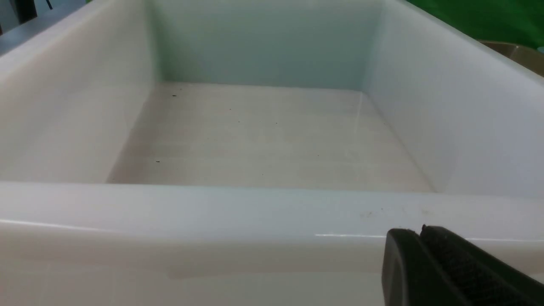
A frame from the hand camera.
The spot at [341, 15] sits 554 millimetres from the camera.
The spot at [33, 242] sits 141 millimetres from the camera.
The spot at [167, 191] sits 154 millimetres from the camera.
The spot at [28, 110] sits 247 millimetres from the camera.
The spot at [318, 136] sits 478 millimetres from the camera.
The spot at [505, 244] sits 145 millimetres from the camera.
